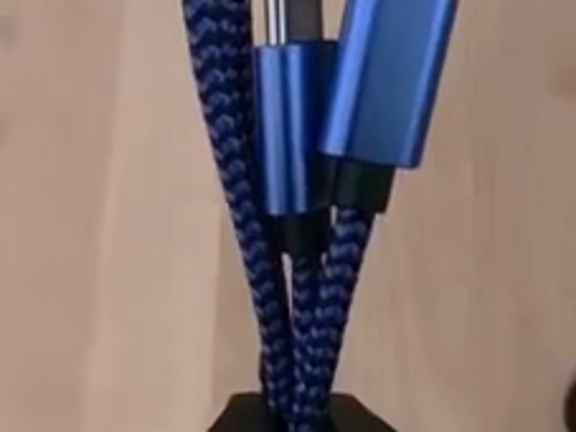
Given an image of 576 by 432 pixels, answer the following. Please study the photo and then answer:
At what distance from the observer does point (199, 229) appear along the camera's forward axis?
31.1cm

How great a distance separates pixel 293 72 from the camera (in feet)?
0.30

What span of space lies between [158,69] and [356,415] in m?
0.27

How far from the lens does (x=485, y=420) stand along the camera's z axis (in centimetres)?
27.6

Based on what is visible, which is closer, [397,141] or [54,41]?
[397,141]

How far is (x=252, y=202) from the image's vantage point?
94 mm

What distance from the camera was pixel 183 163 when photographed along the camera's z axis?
0.32m

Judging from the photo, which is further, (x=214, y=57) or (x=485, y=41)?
(x=485, y=41)

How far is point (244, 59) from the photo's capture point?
9.4 centimetres

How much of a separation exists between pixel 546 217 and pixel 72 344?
17.8cm

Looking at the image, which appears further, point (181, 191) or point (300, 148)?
point (181, 191)

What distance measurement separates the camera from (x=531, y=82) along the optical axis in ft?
1.07

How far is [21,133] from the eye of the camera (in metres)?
0.33

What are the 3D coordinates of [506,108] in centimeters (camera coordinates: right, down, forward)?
(8.1, -4.0, 32.4)

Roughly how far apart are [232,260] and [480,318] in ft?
0.30

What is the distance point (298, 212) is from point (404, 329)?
206mm

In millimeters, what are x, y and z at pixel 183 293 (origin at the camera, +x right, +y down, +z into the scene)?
(-39, 29, 301)
